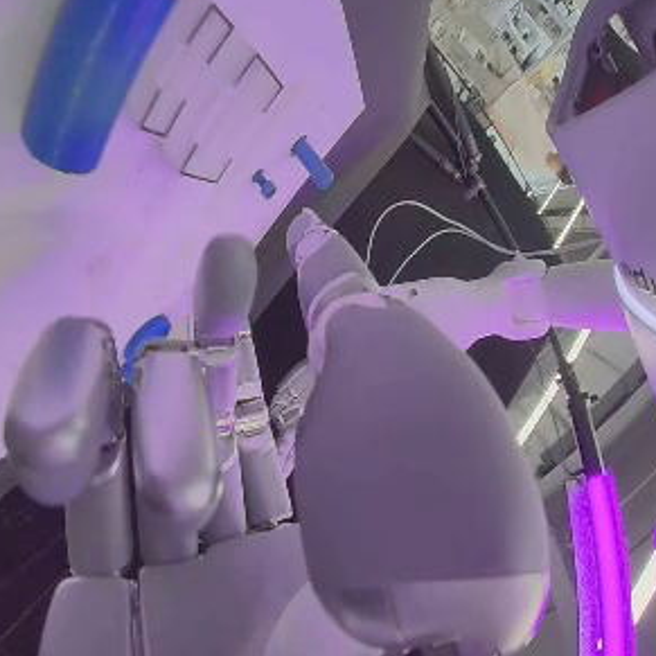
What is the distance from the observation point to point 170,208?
0.593 ft

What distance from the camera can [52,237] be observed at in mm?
107

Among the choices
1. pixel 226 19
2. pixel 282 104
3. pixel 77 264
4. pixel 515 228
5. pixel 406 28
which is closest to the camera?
pixel 226 19

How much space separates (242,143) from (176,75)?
70mm

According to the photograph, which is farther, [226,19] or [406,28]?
[406,28]

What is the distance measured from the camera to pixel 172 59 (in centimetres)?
10.2

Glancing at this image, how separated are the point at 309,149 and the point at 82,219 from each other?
19.1 cm

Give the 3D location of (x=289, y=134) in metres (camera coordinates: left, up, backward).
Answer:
(0.031, 0.135, -0.243)

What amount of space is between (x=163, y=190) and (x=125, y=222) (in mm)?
28

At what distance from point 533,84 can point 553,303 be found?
8.488 ft

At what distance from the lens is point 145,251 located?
0.620ft

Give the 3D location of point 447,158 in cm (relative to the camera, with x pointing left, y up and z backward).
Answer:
(-31.8, 35.5, -72.9)

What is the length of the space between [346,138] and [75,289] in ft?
1.105

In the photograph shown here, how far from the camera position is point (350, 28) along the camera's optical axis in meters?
0.195

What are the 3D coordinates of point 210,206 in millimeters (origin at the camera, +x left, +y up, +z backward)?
(92, 79, -223)

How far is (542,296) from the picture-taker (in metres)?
0.482

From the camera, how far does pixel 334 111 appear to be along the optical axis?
0.282 meters

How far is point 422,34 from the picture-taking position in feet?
0.972

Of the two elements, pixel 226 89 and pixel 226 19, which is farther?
pixel 226 89

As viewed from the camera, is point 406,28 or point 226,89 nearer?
point 226,89

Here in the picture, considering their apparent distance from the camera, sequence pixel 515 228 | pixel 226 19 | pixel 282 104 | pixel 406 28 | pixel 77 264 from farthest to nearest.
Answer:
pixel 515 228, pixel 406 28, pixel 282 104, pixel 77 264, pixel 226 19

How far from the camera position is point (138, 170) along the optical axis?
134mm

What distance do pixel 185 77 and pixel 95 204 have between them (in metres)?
0.069
